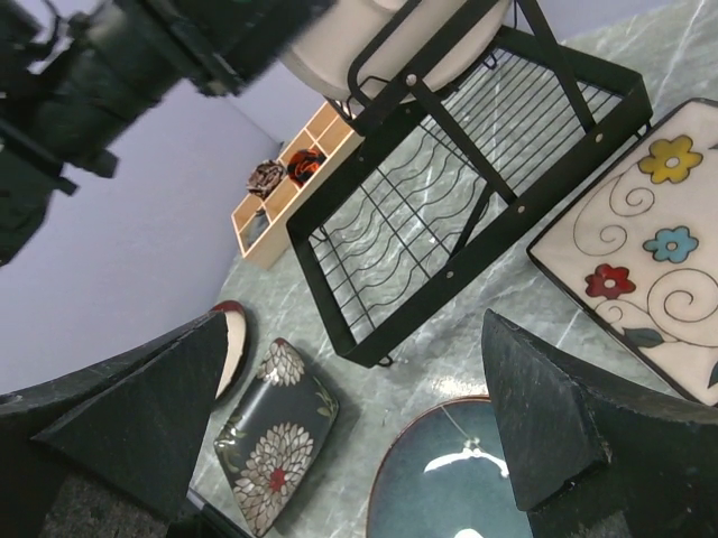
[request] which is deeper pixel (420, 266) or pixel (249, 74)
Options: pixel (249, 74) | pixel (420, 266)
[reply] pixel (420, 266)
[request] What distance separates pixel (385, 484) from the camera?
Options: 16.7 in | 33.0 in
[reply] 16.7 in
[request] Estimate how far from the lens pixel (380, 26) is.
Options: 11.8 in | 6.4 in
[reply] 11.8 in
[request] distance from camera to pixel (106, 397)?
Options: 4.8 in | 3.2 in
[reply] 3.2 in
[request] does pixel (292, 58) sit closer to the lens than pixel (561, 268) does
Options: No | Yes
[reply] Yes
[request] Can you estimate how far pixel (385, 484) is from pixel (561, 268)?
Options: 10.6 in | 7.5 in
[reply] 10.6 in
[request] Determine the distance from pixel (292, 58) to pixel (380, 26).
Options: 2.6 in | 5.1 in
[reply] 2.6 in
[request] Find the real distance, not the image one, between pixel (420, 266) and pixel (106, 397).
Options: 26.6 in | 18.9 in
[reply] 18.9 in
